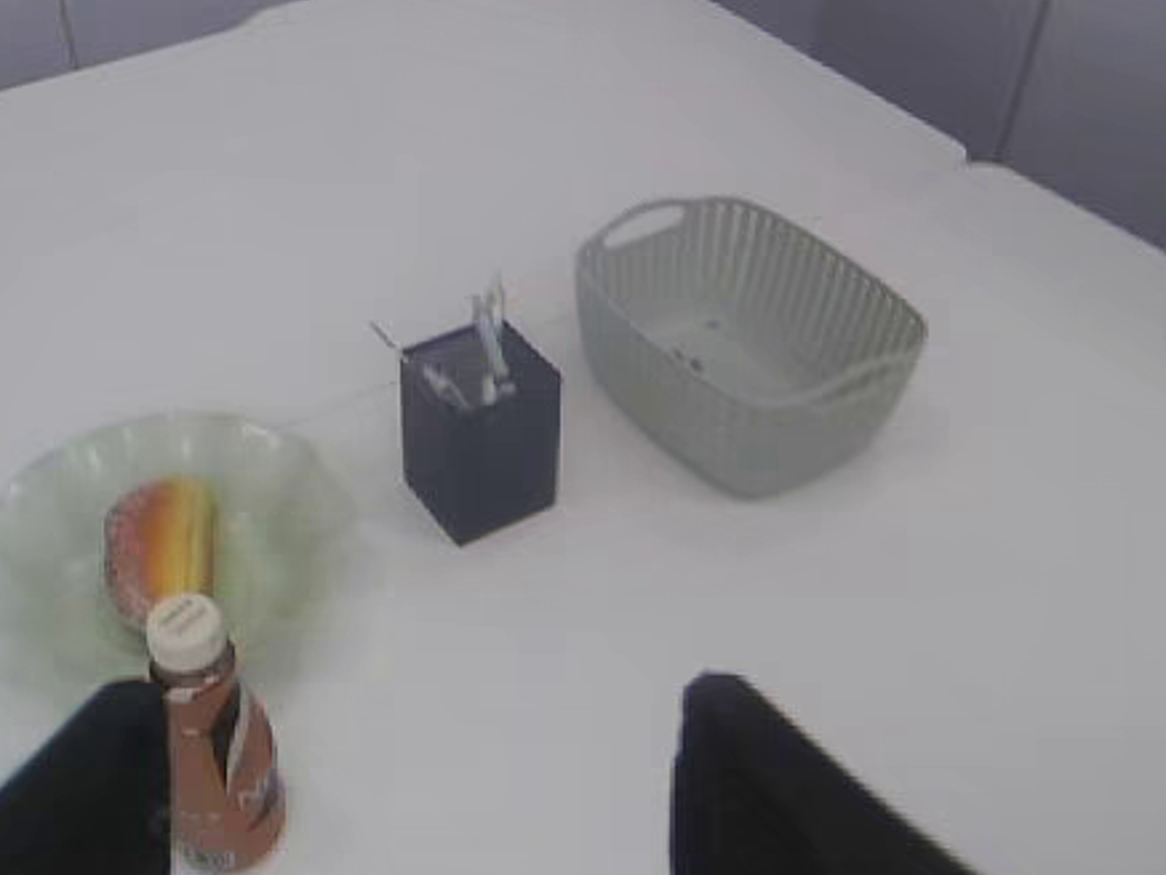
Q1. Which is closer: the black pen holder, the basket?
A1. The black pen holder.

